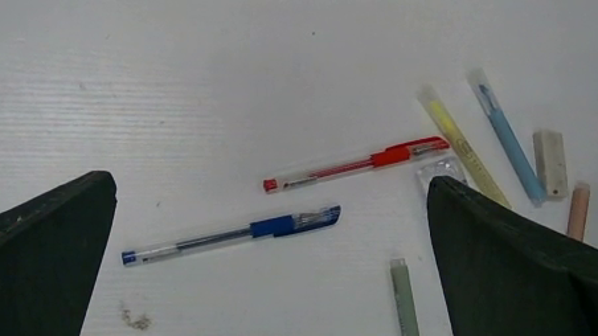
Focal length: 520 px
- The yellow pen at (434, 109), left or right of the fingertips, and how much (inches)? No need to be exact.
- I'd say 5 in right.
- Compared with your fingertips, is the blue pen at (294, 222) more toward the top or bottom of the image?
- The blue pen at (294, 222) is nearer the bottom of the image than the fingertips.
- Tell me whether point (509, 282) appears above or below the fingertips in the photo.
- Point (509, 282) appears below the fingertips in the photo.
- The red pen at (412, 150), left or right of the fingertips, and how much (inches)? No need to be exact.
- I'd say 4 in right.
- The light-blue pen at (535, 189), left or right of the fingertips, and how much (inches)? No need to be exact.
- I'd say 8 in right.
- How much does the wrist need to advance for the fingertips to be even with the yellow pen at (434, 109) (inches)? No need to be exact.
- 8 in ahead.
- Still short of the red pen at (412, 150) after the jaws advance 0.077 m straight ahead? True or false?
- true
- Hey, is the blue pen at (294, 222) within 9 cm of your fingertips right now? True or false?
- false
